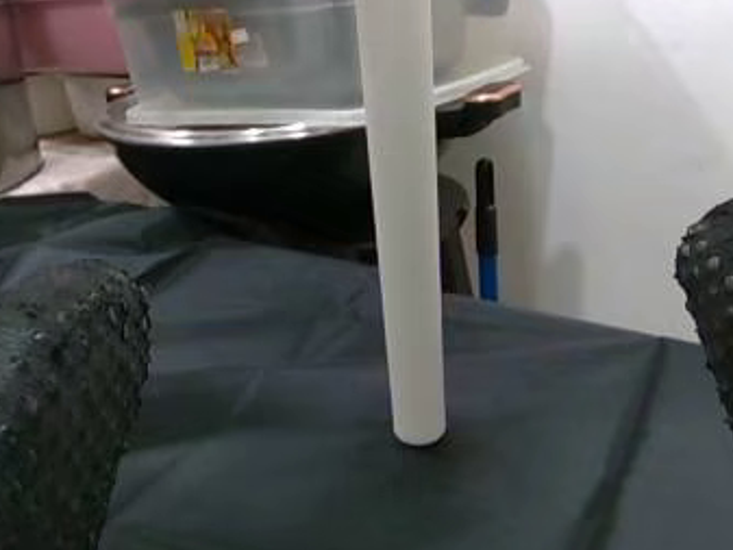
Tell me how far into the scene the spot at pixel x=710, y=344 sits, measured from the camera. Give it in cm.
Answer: 9.7 cm
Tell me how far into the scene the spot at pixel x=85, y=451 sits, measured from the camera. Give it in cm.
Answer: 8.0 cm
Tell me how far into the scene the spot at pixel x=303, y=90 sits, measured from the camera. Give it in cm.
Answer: 73.1 cm
